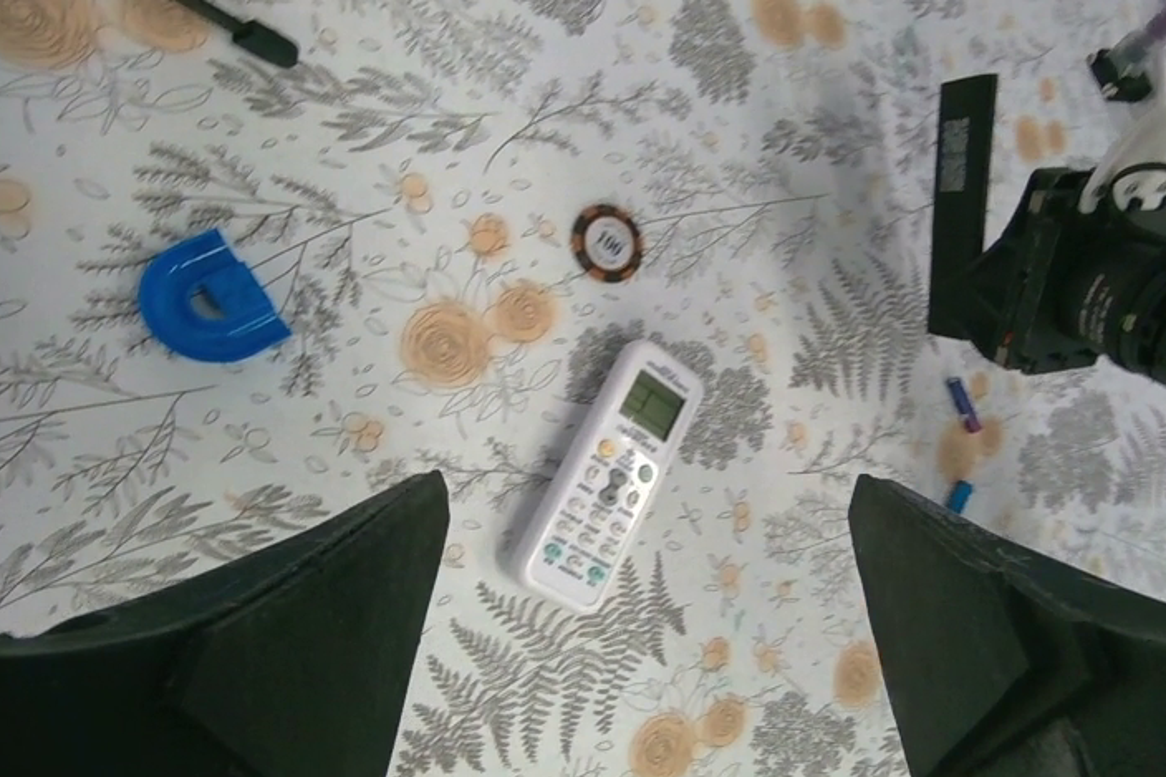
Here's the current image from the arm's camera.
[request] Can you estimate how wide the white remote actually is (centimetres)?
[reply] approximately 4.6 cm
[request] What's the span of the white remote along its longest direction (centimetres)?
[reply] approximately 12.9 cm
[request] camera to the poker chip distance pls
Report lengths in centimetres.
[reply] approximately 36.1 cm
[request] What's the length of the vector from the poker chip at (607, 241) to the blue battery at (963, 489) (centimetres)?
[reply] approximately 31.4 cm
[request] From the camera's point of view, is the white remote or the blue battery at (963, 489) farther away?
[reply] the blue battery
